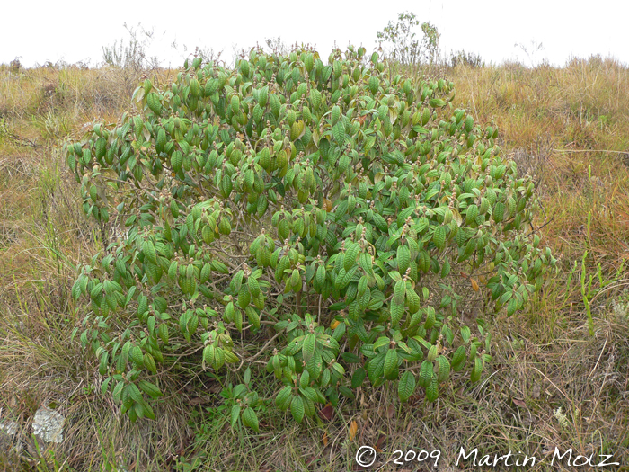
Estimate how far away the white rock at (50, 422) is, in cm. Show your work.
Edges: (47, 407), (47, 442)
Physical size ≈ 24.3 cm
Apparent size = 442 - 407 = 35 px
Focal length ≈ 480 px
Depth = focal length · physical size / apparent size = 480 · 24.3 / 35 = 333.3 cm
